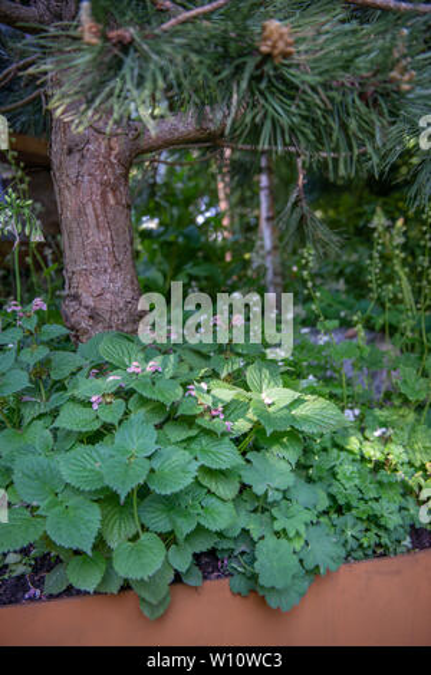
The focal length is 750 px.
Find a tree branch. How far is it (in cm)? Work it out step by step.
Position in the image: (178, 132)
Endpoints: (132, 144), (224, 121)
Size in pixels = sqrt((224 - 132)^2 + (144 - 121)^2) = 95 px
Actual size ≈ 13.5 cm
Distance = focal length * actual size / size in pixels = 750 * 13.5 / 95 = 106.6 cm
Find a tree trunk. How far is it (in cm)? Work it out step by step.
Position in the image: (94, 230)
Endpoints: (88, 129), (105, 328)
Size in pixels = sqrt((105 - 88)^2 + (328 - 129)^2) = 200 px
Actual size ≈ 27.8 cm
Distance = focal length * actual size / size in pixels = 750 * 27.8 / 200 = 104.2 cm
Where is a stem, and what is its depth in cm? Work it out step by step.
Position in the image: (17, 272)
Endpoints: (16, 243), (19, 303)
Size in pixels = sqrt((19 - 16)^2 + (303 - 243)^2) = 60 px
Actual size ≈ 8.2 cm
Distance = focal length * actual size / size in pixels = 750 * 8.2 / 60 = 102.5 cm
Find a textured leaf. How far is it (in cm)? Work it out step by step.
Position in the image: (73, 523)
Endpoints: (46, 513), (98, 530)
Size in pixels = sqrt((98 - 46)^2 + (530 - 513)^2) = 55 px
Actual size ≈ 5.8 cm
Distance = focal length * actual size / size in pixels = 750 * 5.8 / 55 = 79.1 cm
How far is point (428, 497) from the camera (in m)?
1.000
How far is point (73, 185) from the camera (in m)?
1.033
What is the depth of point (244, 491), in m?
0.919
